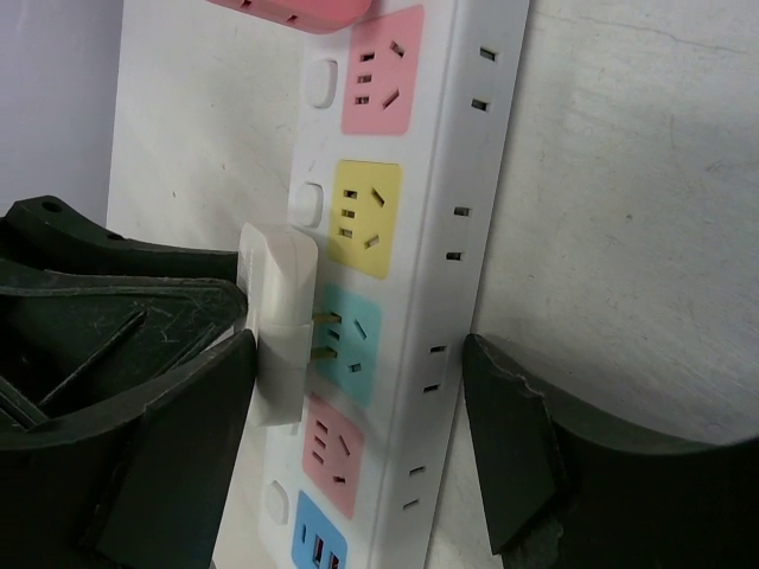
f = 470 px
Q: How much more must the gripper move forward for its fingers to be level with the white power strip? Report lengths in inches. Just the number.
A: 1.6
Q: So if I just push forward from here, do I pass within 0.78 inches of the white plug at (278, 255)? (Y/N)
A: N.
Q: Looking at the image, is the white power strip situated on the gripper's left or right?
A: right
